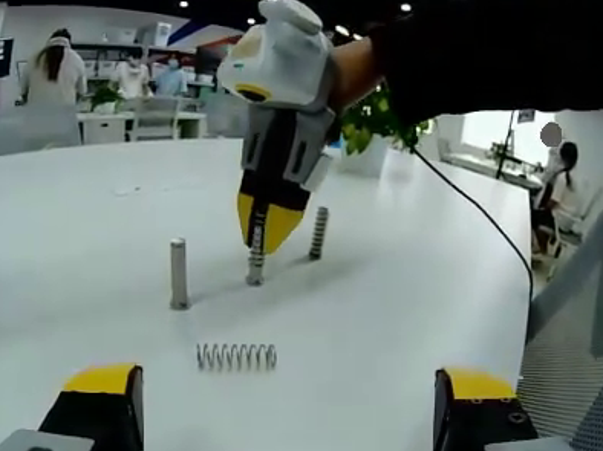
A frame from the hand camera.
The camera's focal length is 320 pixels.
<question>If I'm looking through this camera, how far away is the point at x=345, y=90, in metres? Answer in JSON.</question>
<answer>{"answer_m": 0.251}</answer>
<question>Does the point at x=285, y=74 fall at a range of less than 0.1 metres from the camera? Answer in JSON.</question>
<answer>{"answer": false}</answer>
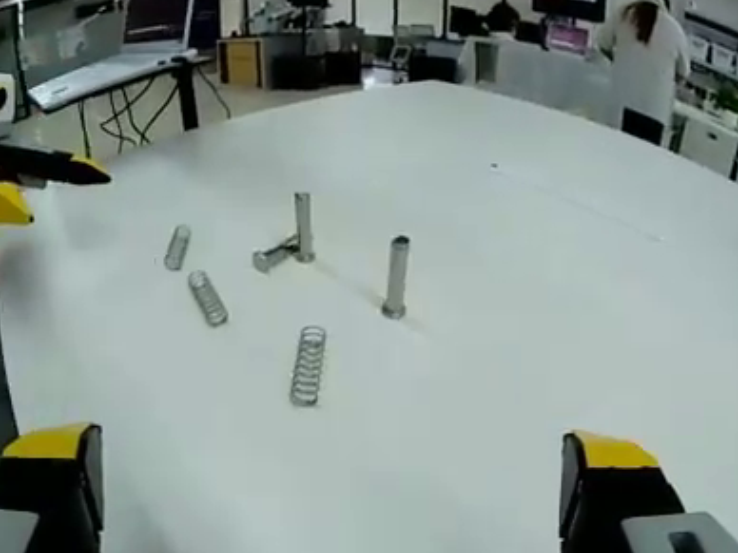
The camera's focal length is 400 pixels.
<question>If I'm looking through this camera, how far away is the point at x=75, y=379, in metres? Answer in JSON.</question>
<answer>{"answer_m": 0.206}</answer>
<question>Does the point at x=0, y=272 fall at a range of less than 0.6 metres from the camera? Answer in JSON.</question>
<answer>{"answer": true}</answer>
